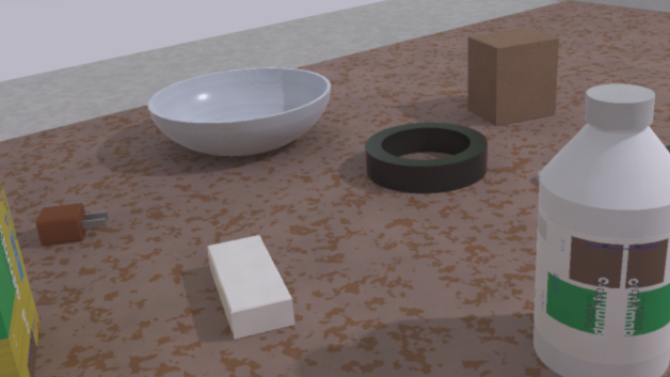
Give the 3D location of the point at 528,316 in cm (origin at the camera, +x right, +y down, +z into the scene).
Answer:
(11.3, 7.5, 43.9)

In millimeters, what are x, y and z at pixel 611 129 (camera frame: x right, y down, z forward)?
(127, -27, 344)

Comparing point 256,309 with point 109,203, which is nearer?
point 256,309

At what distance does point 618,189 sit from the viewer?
1.115 feet

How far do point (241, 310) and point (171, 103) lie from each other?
381 mm

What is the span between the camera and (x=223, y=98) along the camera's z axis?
798 millimetres

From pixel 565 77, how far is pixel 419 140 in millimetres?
277

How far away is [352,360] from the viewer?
413 mm

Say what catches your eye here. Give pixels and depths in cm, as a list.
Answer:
- bowl (240, 104): 79.9 cm

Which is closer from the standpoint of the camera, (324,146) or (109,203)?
(109,203)

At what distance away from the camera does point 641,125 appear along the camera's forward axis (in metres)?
0.342

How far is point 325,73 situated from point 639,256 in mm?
653

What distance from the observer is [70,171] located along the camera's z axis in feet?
2.310

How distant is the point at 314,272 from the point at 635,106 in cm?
24.1

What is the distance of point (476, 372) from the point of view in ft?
1.302

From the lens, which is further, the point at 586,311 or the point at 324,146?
the point at 324,146

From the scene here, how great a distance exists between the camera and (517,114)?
0.734 meters

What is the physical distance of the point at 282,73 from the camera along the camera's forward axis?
79.4cm
